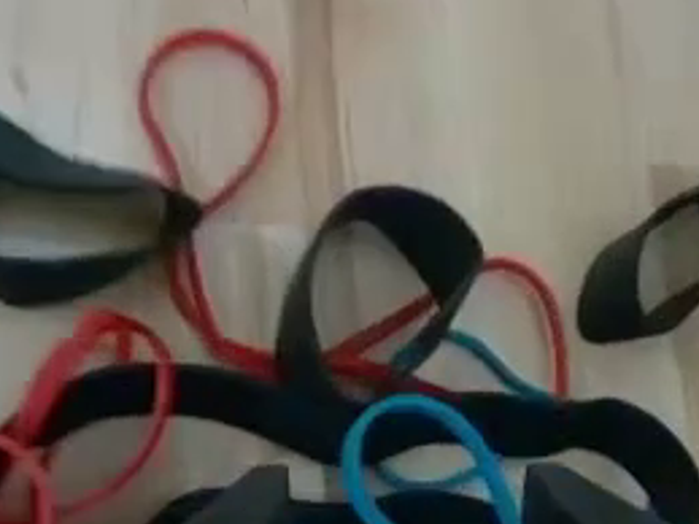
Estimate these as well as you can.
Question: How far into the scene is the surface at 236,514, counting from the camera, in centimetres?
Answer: 8.5 centimetres from the camera.

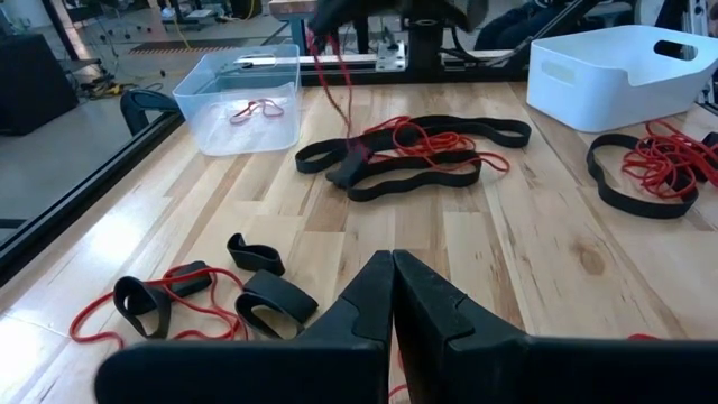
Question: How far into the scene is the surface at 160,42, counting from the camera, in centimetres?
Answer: 454.1 centimetres from the camera.

